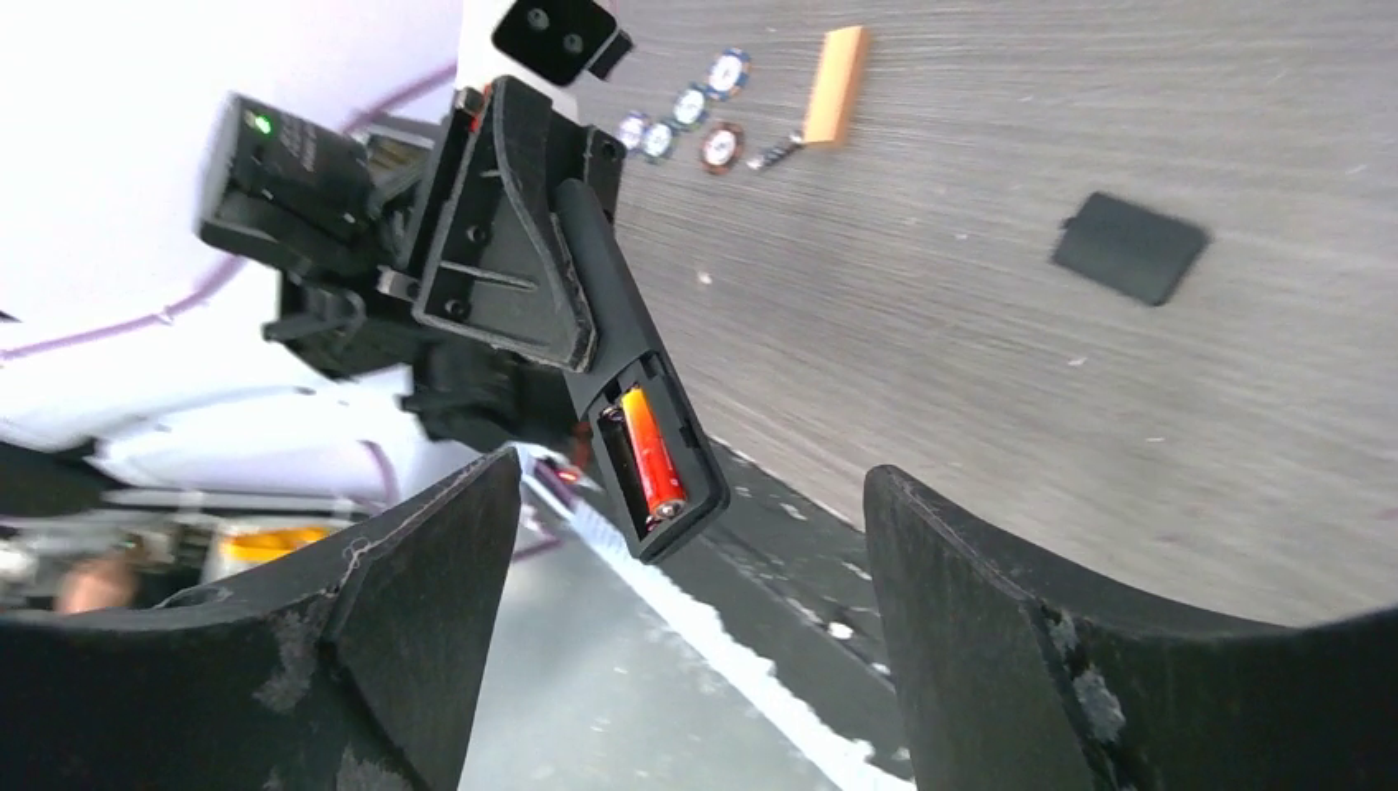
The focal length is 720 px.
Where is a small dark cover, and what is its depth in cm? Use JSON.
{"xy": [1133, 248], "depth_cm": 32.0}
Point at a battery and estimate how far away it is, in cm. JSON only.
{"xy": [661, 486], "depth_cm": 19.8}
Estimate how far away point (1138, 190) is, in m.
0.327
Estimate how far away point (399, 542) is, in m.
0.095
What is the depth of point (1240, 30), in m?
0.308
